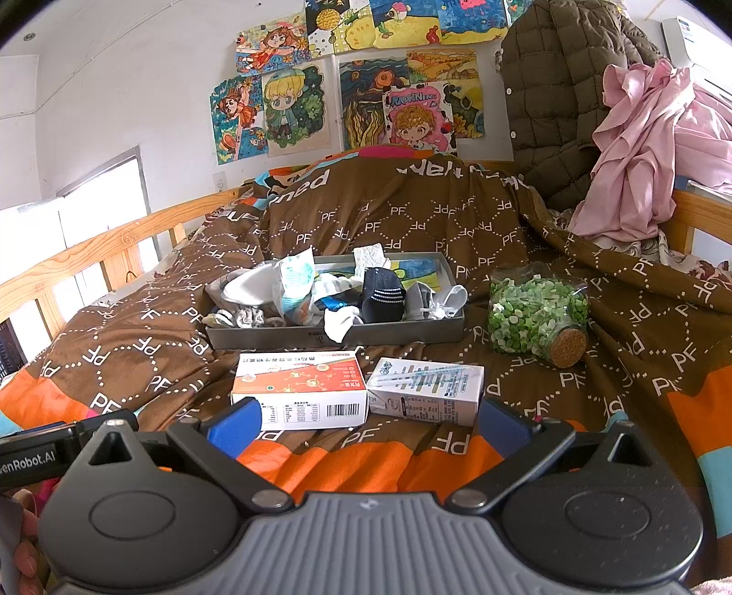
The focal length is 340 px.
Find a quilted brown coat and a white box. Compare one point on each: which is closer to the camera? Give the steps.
Quilted brown coat: pixel (570, 104), depth ~ 61.0 cm
White box: pixel (306, 389), depth ~ 30.5 cm
Compare the depths: 30.5 < 61.0
Answer: white box
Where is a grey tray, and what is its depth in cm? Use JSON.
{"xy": [448, 329], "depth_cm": 40.9}
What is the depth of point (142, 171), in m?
1.298
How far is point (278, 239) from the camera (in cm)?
72.6
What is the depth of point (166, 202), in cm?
136.7
